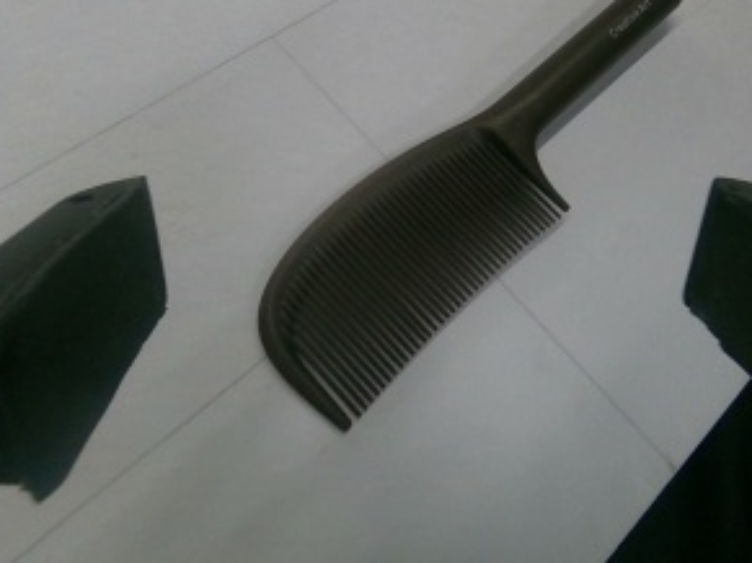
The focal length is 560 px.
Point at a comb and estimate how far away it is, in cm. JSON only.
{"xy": [412, 269], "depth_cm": 18.0}
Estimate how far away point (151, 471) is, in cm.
15.2
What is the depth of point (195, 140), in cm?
18.9
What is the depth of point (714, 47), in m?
0.23
